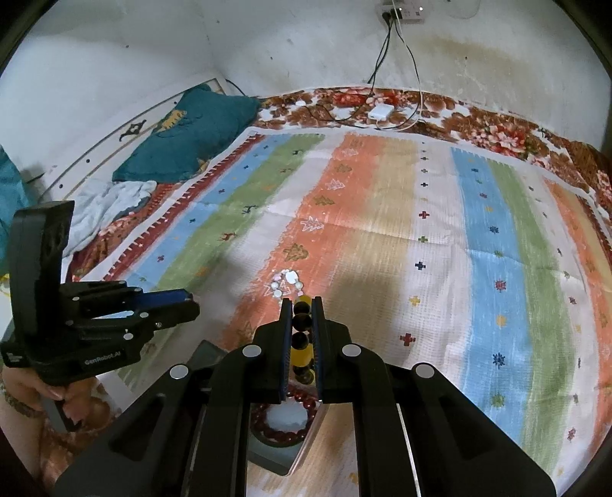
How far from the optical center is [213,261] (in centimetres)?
38.6

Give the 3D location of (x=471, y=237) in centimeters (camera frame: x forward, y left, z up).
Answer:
(32.6, -28.3, 2.2)

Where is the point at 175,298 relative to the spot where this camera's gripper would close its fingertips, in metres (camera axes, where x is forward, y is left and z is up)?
(0.045, 0.110, -0.004)

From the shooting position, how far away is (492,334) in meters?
0.220

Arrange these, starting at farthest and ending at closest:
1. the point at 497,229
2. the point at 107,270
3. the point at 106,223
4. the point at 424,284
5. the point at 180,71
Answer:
the point at 180,71 → the point at 106,223 → the point at 107,270 → the point at 497,229 → the point at 424,284

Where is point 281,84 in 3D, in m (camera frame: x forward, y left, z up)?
(0.942, 0.113, 0.817)

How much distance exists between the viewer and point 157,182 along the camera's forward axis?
649mm

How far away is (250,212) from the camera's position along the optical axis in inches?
18.25

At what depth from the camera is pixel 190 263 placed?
0.393 metres

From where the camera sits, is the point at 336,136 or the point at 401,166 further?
the point at 336,136

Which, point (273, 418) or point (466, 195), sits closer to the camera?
point (273, 418)

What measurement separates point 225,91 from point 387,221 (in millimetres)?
1167

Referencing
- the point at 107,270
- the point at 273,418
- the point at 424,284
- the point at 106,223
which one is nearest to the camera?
the point at 273,418

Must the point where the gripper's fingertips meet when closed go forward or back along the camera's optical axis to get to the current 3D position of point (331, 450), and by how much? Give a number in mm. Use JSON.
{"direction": "forward", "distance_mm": 45}

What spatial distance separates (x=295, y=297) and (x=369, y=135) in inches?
21.59

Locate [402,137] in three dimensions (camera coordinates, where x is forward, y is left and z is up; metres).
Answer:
(0.597, -0.291, 0.337)

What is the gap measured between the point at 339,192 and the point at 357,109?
1.761 feet

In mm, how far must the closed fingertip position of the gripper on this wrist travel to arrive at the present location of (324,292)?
192

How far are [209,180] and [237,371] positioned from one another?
0.634 m

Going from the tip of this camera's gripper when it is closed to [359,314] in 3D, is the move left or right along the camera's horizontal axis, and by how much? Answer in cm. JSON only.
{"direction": "right", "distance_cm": 6.9}

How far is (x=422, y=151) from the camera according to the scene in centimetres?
53.3

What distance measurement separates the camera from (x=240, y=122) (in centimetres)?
79.7

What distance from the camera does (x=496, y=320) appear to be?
0.757 ft

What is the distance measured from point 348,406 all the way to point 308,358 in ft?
0.493

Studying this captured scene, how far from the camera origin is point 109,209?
548 millimetres

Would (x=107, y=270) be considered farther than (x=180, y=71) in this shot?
No

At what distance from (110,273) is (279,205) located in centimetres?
41.8
